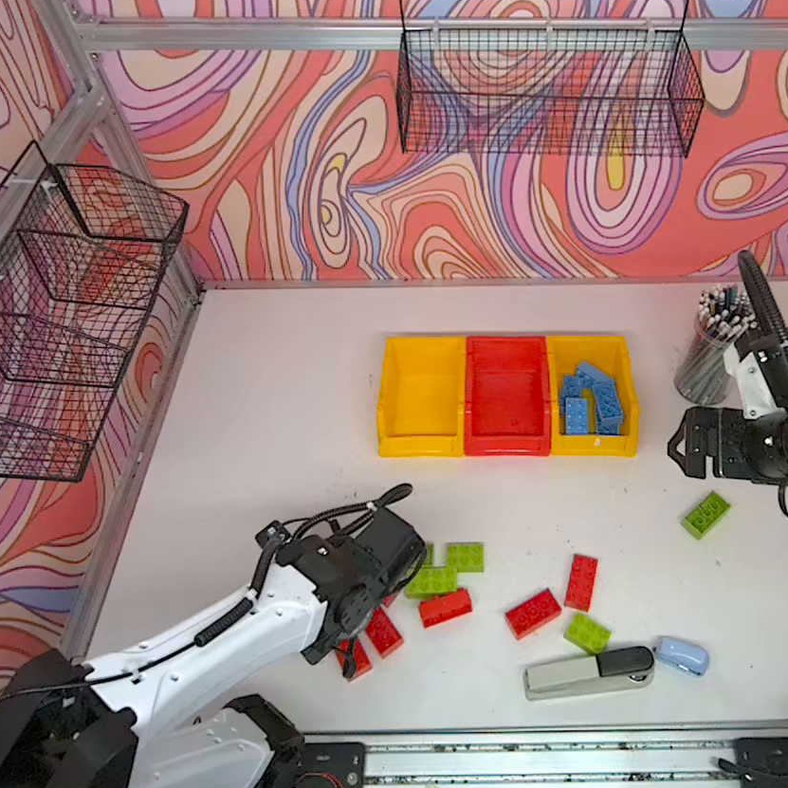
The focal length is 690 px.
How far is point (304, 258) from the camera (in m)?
1.25
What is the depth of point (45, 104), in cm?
88.8
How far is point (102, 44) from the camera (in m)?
0.92
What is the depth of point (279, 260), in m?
1.25
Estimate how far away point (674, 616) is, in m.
0.86
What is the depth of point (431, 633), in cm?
84.8
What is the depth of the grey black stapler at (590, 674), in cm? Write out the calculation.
Real span ≈ 15.4 cm
Opposite edges: (524, 686), (657, 661)
Span in the image = √((657 − 524)² + (686 − 661)²) = 135 px
Depth = focal length × real span / span in the image = 690 × 15.4 / 135 = 78.7 cm
